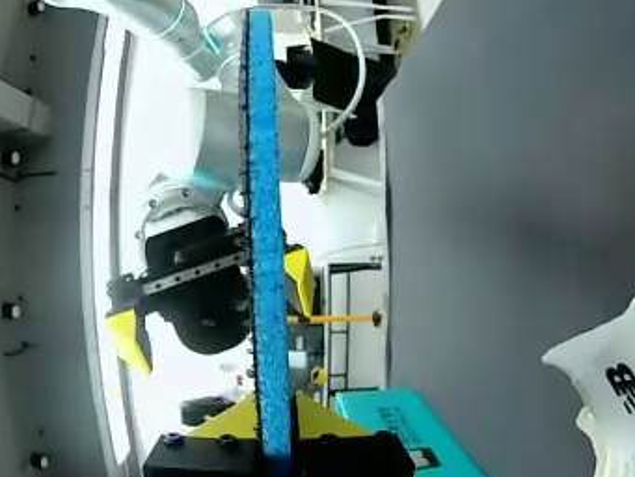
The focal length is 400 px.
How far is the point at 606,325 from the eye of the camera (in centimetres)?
11.7

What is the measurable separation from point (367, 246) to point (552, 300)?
113.99 inches

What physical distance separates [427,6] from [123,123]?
269.5 centimetres

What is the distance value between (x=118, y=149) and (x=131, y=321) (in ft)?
11.289

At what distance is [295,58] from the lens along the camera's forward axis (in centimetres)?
212.4

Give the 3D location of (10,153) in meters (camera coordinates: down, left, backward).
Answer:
(-0.724, 2.496, -2.451)

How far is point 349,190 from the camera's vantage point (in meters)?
3.199

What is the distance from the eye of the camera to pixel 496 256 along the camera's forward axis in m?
0.449

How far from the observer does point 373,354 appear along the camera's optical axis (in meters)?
3.249

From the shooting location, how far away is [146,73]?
123.73 inches

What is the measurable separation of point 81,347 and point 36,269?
30.36 inches

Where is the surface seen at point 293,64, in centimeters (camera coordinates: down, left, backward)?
(-101.1, 12.4, -212.6)

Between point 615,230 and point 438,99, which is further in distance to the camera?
point 438,99

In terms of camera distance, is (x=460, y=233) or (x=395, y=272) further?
(x=395, y=272)

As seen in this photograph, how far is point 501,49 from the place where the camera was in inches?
15.43

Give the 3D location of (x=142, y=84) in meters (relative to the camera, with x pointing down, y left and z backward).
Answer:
(-1.422, 1.567, -3.143)

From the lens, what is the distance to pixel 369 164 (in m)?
3.118

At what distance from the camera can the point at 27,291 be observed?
264.7cm

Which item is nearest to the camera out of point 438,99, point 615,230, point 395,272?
point 615,230

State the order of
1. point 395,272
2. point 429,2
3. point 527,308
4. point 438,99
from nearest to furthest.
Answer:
1. point 527,308
2. point 438,99
3. point 395,272
4. point 429,2

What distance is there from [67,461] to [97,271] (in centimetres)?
192.0

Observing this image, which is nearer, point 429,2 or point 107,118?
point 429,2

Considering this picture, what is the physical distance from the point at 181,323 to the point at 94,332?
3.056 meters
